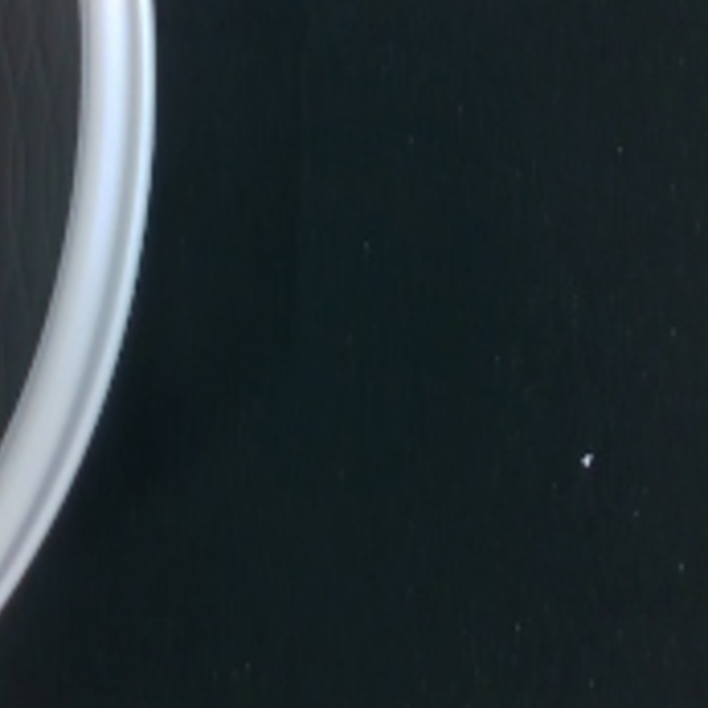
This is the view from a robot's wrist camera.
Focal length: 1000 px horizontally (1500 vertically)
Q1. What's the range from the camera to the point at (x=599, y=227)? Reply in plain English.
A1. The estimated depth of the point at (x=599, y=227) from the camera is 28cm.

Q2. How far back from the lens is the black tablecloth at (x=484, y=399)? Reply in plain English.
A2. Judging by eye, the black tablecloth at (x=484, y=399) is 28cm from the camera.

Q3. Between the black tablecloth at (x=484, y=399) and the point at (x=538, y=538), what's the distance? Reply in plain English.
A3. The 3D distance between the black tablecloth at (x=484, y=399) and the point at (x=538, y=538) comes to 3cm.

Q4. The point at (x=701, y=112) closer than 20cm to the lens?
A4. No.

